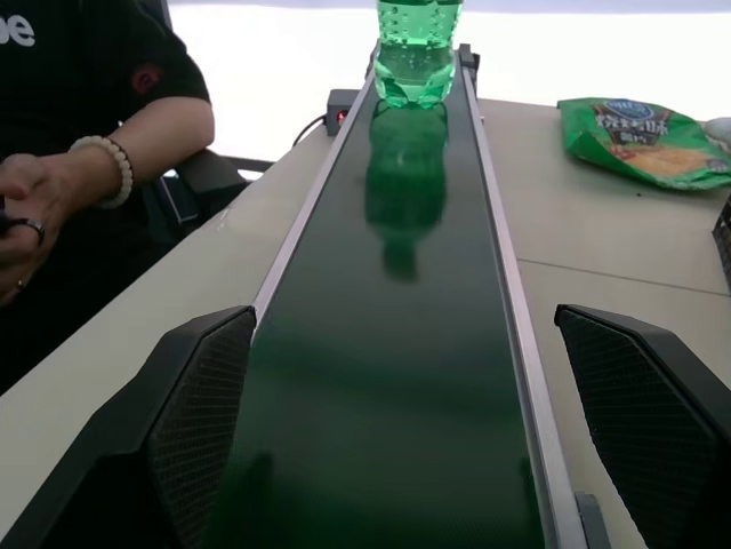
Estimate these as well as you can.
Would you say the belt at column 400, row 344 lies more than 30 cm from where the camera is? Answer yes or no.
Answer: no
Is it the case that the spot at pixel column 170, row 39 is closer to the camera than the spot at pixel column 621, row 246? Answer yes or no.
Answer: no
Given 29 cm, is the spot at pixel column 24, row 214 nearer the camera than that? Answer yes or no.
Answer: no
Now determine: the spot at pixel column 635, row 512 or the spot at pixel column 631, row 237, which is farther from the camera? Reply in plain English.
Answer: The spot at pixel column 631, row 237 is further.
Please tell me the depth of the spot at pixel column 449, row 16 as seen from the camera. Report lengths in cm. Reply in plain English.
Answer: It's about 28.9 cm away.
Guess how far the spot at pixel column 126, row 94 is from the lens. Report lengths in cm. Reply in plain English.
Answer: Close to 61.7 cm.
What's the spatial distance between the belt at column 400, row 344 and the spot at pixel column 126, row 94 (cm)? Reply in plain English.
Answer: The distance is about 64.7 cm.
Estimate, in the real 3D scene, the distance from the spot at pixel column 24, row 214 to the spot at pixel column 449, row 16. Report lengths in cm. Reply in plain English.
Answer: About 37.3 cm, straight-line.
